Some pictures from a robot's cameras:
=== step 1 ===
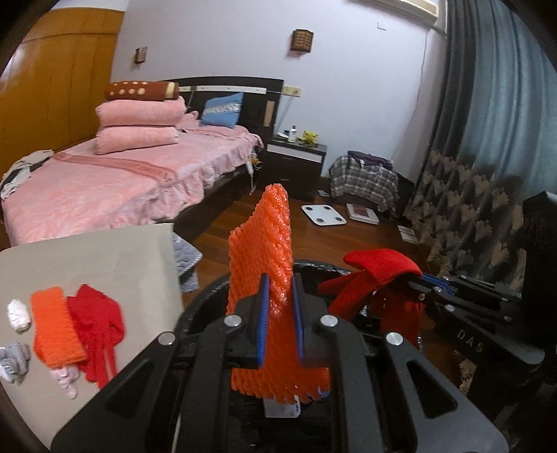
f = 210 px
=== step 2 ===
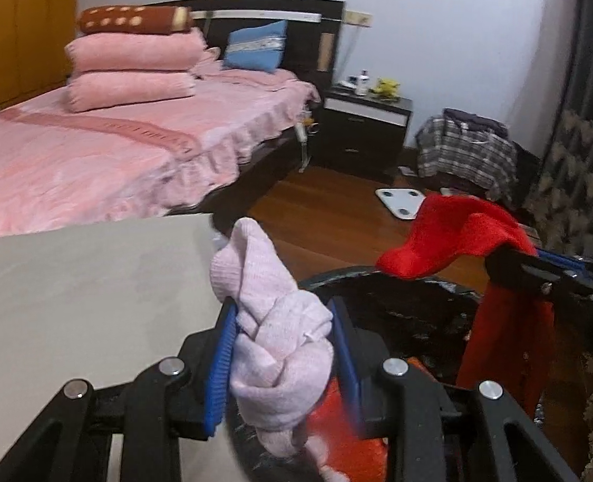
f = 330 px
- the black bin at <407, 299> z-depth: 410 millimeters
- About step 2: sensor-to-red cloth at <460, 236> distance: 149 millimeters
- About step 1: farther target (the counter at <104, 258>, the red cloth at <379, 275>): the counter
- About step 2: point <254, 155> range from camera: 1319 millimeters
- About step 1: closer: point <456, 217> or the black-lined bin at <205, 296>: the black-lined bin at <205, 296>
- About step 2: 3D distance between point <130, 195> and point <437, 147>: 1597 millimeters
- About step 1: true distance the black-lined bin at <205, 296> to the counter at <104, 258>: 229 millimeters
